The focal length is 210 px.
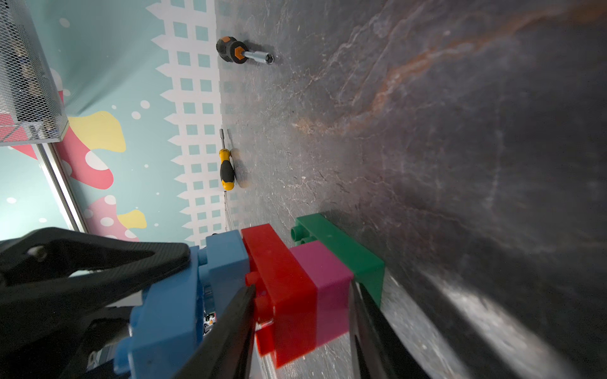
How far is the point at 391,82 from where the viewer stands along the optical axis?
0.09 metres

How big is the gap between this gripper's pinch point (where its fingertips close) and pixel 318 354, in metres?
0.13

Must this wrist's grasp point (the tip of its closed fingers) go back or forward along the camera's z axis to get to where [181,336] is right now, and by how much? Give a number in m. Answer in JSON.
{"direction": "back", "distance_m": 0.018}

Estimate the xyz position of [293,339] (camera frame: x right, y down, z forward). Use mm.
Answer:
(-3, 61, 89)

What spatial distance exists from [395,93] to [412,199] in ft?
0.14

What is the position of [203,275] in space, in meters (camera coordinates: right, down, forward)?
(-0.048, 0.043, 0.107)

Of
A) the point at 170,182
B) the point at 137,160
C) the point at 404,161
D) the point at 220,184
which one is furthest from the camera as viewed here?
the point at 220,184

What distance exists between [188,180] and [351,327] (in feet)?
2.45

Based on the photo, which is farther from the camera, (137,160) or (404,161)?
(137,160)

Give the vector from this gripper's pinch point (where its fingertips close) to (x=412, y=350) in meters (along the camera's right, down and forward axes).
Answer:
(0.051, 0.020, 0.001)

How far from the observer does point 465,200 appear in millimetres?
71

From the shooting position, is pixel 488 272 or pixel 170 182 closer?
pixel 488 272

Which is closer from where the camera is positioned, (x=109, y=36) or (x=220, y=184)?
(x=109, y=36)

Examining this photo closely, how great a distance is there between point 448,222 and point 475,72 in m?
0.05

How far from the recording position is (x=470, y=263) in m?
0.07

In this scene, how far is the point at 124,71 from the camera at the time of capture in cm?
54.1

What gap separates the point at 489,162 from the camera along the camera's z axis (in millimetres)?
64

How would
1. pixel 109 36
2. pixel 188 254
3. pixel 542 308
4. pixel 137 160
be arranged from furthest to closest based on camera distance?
pixel 137 160
pixel 109 36
pixel 188 254
pixel 542 308

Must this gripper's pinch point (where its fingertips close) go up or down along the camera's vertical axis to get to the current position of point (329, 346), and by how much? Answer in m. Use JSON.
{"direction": "down", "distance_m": 0.072}

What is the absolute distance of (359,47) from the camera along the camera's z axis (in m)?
0.11

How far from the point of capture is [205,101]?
0.64 m

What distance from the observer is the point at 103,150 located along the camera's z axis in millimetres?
590

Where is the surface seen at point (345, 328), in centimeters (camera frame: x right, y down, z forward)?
(2.2, 6.5, 10.2)

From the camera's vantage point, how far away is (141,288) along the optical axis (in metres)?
0.10

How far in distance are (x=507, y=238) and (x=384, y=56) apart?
78 millimetres

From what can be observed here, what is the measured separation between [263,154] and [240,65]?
0.16 m

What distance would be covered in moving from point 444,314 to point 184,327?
3.90 inches
